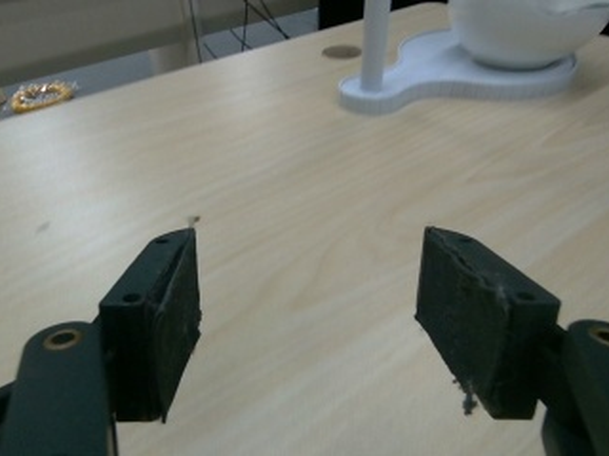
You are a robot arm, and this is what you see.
the spot at (134, 137) depth from viewpoint	34 centimeters
farther object (the spot at (356, 335) | the spot at (533, 223))	The spot at (533, 223)
the spot at (10, 54) depth estimate	123 centimeters
the spot at (195, 50)/the spot at (58, 255) closer to camera	The spot at (58, 255)
viewer distance to the spot at (453, 25)	39 centimeters
true distance the spot at (10, 54) to the spot at (453, 25)	139 centimeters
